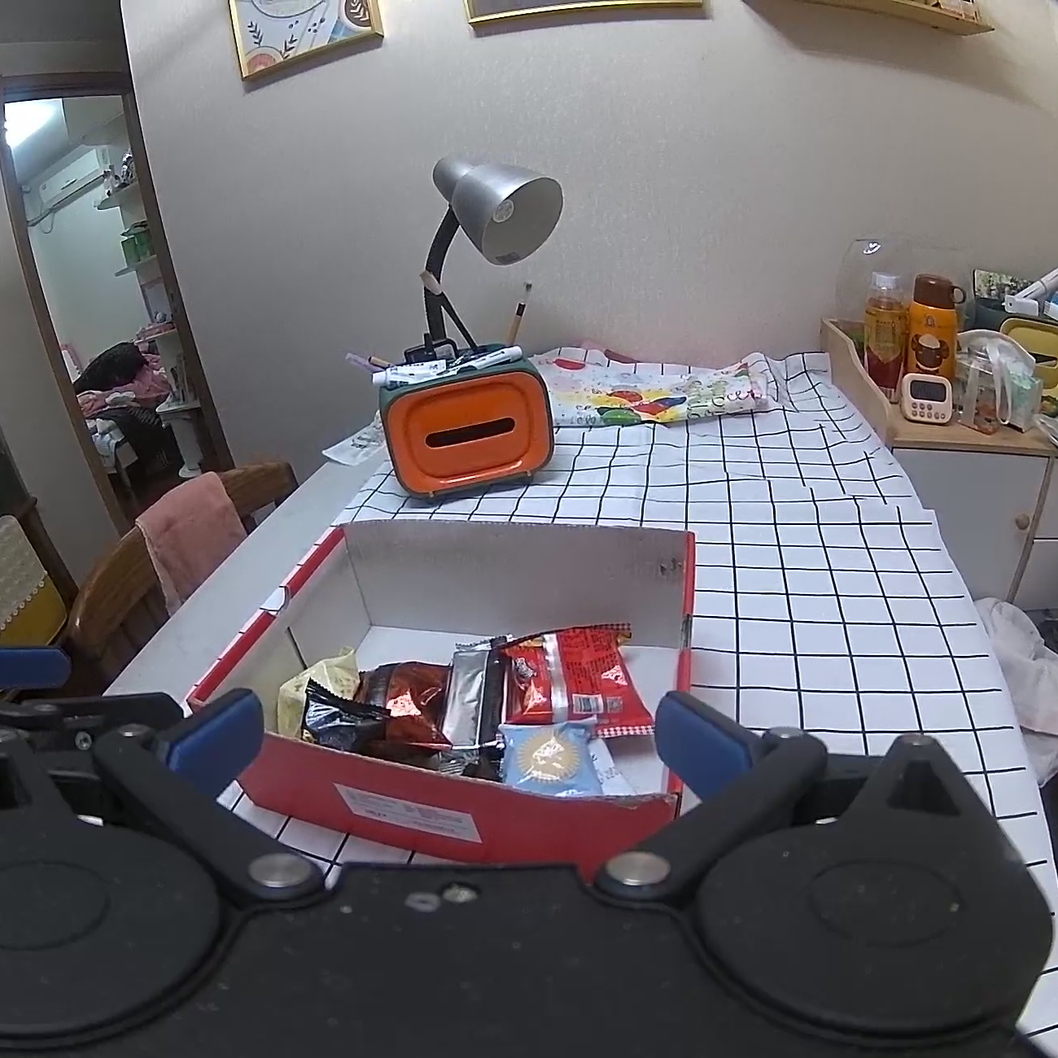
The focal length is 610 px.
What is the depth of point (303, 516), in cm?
76.4
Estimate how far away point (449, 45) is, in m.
0.759
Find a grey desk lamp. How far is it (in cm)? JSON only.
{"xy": [504, 207], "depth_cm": 65.2}
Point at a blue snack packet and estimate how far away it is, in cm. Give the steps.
Location: (548, 758)
Edge pixels: (503, 762), (590, 757)
Apparent size = sqrt((590 - 503)^2 + (762 - 757)^2) = 87 px
Real size: about 5.1 cm
Distance = focal length * real size / apparent size = 610 * 5.1 / 87 = 35.8 cm
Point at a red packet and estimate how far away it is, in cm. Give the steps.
Location: (571, 674)
Edge pixels: (508, 689), (631, 679)
Apparent size = sqrt((631 - 508)^2 + (689 - 679)^2) = 123 px
Real size: about 8.7 cm
Distance = focal length * real size / apparent size = 610 * 8.7 / 123 = 43.1 cm
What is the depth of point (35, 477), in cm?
172.1
